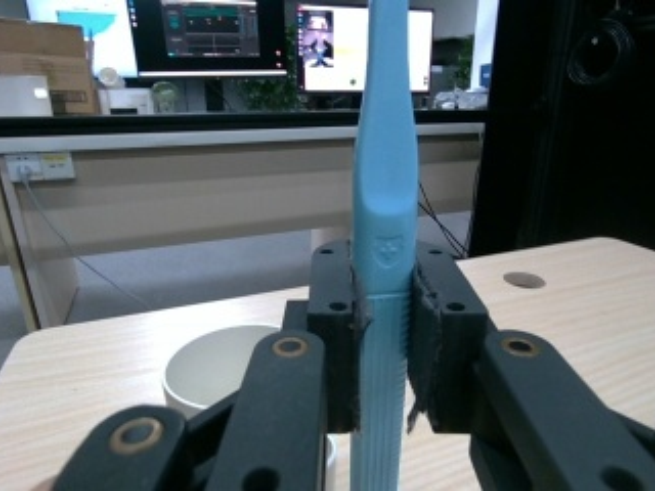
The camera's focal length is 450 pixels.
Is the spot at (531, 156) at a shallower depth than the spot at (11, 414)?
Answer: Nope.
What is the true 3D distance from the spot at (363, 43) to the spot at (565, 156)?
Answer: 0.96 m.
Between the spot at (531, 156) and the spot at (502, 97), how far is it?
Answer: 0.21 m.
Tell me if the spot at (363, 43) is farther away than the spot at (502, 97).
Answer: Yep.
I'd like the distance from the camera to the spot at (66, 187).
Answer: 1.45 m.
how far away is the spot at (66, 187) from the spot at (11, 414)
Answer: 1.31 m.
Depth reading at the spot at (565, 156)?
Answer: 1.29 m.
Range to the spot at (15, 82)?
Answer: 1.35 m.
